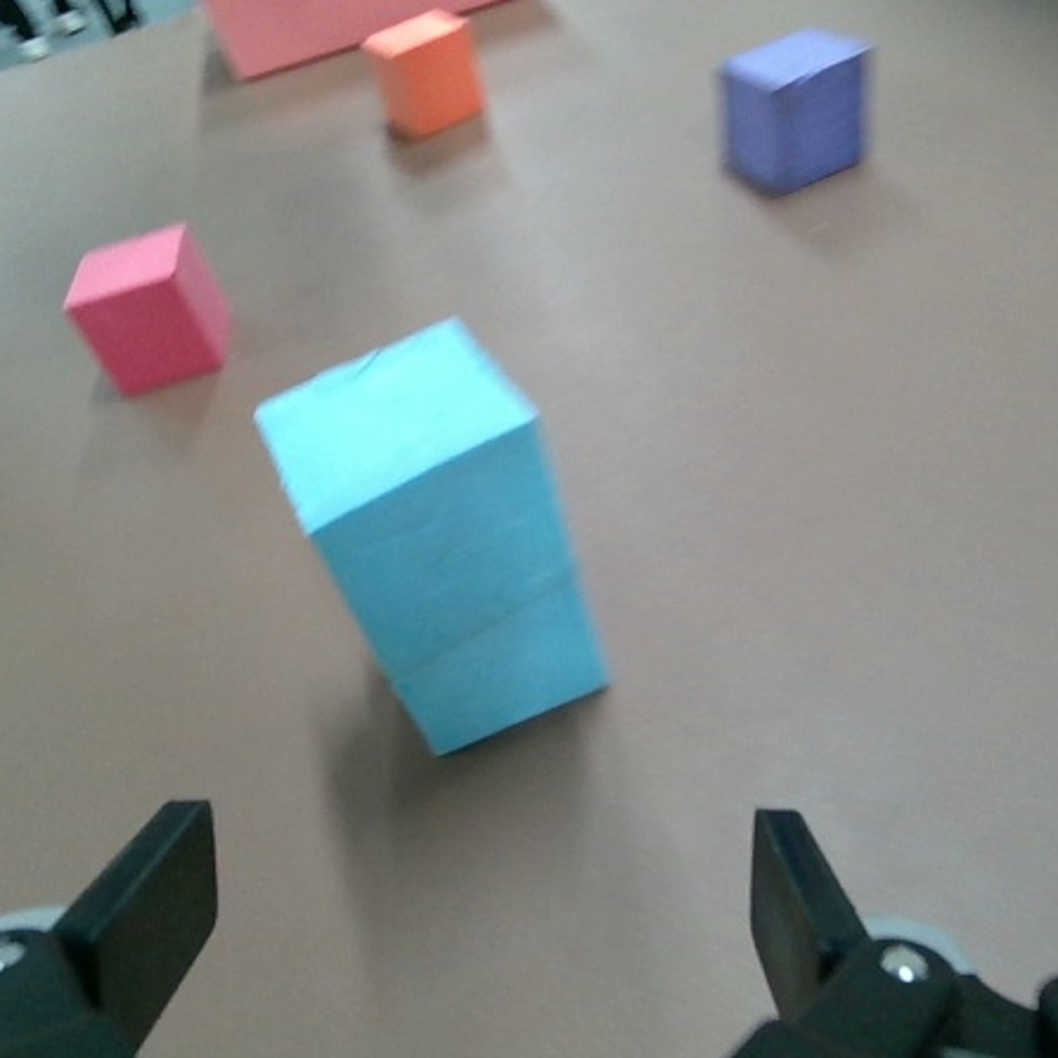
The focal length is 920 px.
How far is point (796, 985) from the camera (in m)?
0.120
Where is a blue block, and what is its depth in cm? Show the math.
Position in the image: (408, 453)
Opposite edges: (336, 584), (551, 491)
Span in the image = √((551 − 336)² + (584 − 491)²) = 234 px
Physical span ≈ 6.0 cm
Depth = focal length × physical span ÷ span in the image = 920 × 6.0 ÷ 234 = 23.6 cm
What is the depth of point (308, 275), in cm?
56.6
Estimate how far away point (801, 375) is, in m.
0.402
